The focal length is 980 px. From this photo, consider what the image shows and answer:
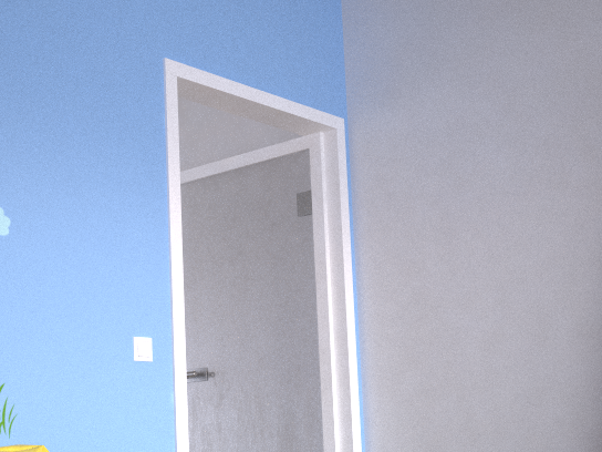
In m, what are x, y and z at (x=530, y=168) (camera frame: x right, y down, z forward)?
(0.84, -0.20, 3.74)

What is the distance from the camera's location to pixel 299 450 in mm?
4091

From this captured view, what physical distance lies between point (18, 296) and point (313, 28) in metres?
1.95

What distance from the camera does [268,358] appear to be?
168 inches

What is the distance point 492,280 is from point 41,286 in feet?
5.66

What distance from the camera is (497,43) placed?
3.91 meters

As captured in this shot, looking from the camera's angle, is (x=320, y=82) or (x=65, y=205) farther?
(x=320, y=82)

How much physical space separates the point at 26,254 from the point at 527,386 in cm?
186

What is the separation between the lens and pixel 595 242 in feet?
11.6

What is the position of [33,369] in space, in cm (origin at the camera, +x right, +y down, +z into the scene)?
(-80, 42, 285)

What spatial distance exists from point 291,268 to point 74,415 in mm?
1531

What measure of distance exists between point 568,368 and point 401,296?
0.76 m

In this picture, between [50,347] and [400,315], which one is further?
[400,315]

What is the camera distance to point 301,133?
4.28 metres

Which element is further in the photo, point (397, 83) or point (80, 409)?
point (397, 83)

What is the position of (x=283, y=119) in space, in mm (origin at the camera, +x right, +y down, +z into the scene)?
(-74, -432, 4079)

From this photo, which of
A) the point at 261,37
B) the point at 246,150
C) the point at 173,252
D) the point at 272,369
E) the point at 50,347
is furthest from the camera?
the point at 246,150

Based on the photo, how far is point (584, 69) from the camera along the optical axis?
367cm

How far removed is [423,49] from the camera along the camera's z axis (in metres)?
4.13

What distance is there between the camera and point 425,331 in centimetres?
393

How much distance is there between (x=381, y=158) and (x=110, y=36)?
1337 millimetres

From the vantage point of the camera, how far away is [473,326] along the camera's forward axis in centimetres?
379

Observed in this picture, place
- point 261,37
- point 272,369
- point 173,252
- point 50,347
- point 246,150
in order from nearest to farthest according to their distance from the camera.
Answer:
1. point 50,347
2. point 173,252
3. point 261,37
4. point 272,369
5. point 246,150
